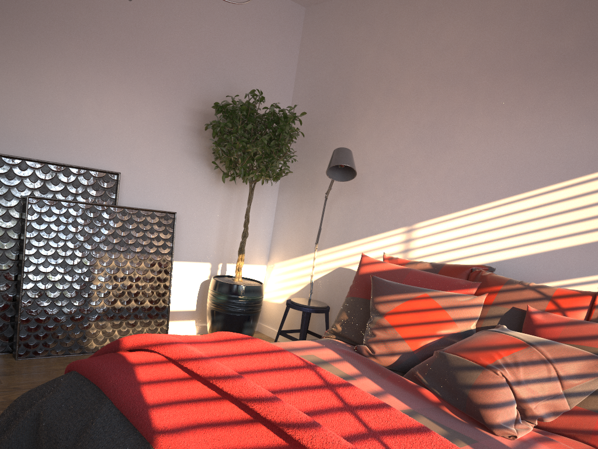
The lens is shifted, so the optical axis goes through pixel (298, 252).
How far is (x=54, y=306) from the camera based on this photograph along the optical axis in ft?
11.0

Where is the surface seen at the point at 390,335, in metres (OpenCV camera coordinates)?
(0.45, 0.40, 2.54)

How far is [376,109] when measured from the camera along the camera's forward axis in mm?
3860

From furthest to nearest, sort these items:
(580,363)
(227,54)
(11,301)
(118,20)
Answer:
1. (227,54)
2. (118,20)
3. (11,301)
4. (580,363)

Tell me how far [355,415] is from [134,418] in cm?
69

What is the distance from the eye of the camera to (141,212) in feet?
12.1

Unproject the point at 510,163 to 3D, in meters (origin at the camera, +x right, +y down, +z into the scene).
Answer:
(1.25, -0.53, 3.06)

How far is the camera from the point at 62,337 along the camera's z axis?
338 centimetres

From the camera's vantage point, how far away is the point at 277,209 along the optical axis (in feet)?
15.3

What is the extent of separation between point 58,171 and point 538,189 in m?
2.96

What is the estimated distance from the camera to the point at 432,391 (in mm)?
2131

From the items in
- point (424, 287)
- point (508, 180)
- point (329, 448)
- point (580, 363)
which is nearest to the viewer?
point (329, 448)

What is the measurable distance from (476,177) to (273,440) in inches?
91.9

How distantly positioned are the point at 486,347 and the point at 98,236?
259cm

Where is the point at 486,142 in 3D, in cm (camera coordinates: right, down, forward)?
(115, -68, 319)

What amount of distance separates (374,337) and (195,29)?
2740 millimetres

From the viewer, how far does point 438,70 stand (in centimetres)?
347

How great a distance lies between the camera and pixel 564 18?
2.87 meters

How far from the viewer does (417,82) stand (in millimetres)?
3597

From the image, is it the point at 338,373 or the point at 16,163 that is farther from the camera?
the point at 16,163

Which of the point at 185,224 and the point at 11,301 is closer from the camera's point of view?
the point at 11,301

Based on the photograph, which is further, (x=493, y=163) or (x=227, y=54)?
(x=227, y=54)

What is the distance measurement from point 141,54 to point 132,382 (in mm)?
2697
